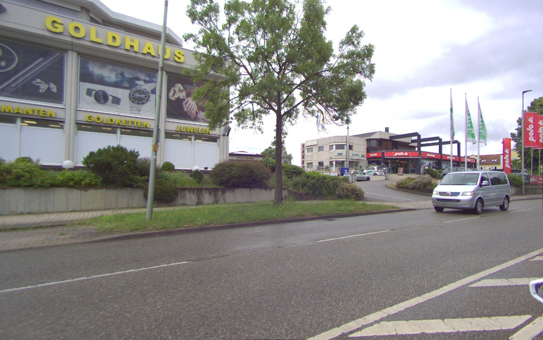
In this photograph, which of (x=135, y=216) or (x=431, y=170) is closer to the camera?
(x=135, y=216)

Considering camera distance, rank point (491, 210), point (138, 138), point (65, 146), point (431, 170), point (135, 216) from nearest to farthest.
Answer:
point (135, 216) < point (491, 210) < point (65, 146) < point (138, 138) < point (431, 170)

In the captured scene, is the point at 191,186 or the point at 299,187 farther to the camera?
the point at 299,187

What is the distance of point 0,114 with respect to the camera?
1584cm

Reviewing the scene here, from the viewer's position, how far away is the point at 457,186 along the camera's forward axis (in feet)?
43.5

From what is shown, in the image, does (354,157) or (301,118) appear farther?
(354,157)

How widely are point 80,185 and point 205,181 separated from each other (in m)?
6.40

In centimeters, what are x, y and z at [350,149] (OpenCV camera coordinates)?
(1394, -390, 5041)

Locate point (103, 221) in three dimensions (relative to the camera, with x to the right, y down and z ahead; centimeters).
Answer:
(-538, 150, 878)

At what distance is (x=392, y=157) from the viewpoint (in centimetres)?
4931

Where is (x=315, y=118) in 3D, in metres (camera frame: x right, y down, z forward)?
(2.09, -2.60, 13.98)

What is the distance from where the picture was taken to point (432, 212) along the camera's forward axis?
12579 mm

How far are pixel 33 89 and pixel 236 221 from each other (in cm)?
1624

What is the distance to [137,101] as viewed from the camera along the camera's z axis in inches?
776

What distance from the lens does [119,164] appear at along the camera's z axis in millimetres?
14056

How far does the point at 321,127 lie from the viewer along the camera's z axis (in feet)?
44.8

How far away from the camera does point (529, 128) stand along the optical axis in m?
32.0

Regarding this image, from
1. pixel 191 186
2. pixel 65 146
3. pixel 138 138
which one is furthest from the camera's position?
pixel 138 138

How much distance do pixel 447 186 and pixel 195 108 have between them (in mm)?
17732

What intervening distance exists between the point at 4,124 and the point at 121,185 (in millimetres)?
8525

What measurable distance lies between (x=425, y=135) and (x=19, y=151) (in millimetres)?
58339

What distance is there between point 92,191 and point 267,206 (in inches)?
342

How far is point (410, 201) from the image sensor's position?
57.8 ft
